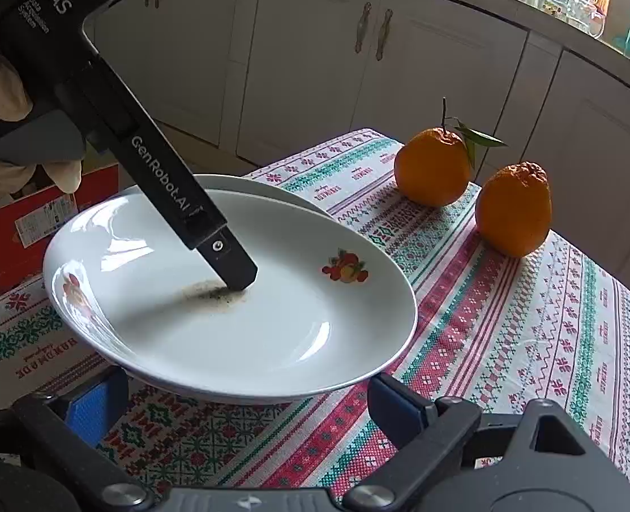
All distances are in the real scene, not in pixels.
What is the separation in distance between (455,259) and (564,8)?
3.723 ft

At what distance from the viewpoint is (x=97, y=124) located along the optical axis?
0.453 feet

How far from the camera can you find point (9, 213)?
590 mm

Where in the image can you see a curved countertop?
[579,35]

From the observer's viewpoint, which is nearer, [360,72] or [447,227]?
[447,227]

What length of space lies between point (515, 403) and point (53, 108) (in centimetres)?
32.1

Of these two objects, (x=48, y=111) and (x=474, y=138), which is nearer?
(x=48, y=111)

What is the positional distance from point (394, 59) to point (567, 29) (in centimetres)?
45.5

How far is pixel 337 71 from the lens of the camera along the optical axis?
42.51 inches

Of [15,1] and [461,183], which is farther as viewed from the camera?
[461,183]

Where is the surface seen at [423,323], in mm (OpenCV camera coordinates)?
(79, 47, 294)

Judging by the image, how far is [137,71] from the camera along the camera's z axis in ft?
4.767

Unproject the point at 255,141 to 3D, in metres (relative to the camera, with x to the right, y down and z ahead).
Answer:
(-0.190, -0.376, 1.340)

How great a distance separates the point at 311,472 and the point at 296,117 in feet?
3.789

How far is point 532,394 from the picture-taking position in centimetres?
26.5

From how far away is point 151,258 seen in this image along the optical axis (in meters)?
0.198

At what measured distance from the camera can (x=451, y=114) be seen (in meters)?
0.985

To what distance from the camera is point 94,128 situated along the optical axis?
13.9 cm
